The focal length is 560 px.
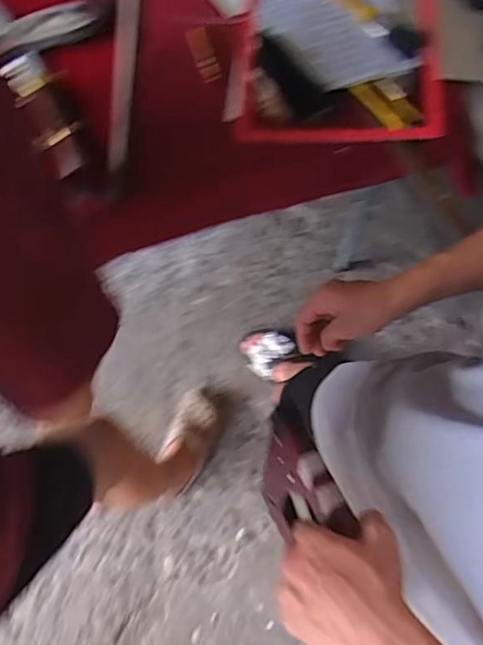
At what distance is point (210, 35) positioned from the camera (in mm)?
824

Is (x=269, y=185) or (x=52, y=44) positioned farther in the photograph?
(x=269, y=185)

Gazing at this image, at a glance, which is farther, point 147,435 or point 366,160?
point 147,435

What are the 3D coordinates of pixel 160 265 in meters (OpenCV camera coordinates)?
(-0.225, -0.161, 1.558)

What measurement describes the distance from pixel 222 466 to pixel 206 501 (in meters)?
0.091

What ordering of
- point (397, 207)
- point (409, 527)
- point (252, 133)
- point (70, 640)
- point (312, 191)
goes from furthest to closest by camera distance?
point (397, 207)
point (70, 640)
point (312, 191)
point (252, 133)
point (409, 527)

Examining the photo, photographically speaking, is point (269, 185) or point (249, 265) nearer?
point (269, 185)

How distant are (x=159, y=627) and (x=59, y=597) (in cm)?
23.2

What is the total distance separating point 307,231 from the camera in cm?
160.2

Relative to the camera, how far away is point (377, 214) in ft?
4.967

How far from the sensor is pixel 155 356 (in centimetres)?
145.2

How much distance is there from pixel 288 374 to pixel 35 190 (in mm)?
775

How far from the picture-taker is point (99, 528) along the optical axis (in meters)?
1.326

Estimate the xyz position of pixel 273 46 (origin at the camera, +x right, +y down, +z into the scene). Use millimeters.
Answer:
(47, -406, 807)

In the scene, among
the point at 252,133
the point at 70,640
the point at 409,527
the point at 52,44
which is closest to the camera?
the point at 409,527

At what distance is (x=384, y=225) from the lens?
59.94 inches

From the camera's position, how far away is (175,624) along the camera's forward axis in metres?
1.264

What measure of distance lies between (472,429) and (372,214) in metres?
1.269

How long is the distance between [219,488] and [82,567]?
352 millimetres

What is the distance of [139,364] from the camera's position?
1441mm

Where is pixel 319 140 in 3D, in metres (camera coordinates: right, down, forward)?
(0.109, -0.255, 0.773)

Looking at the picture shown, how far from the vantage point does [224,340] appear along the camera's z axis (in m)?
1.470

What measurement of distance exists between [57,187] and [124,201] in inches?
3.35
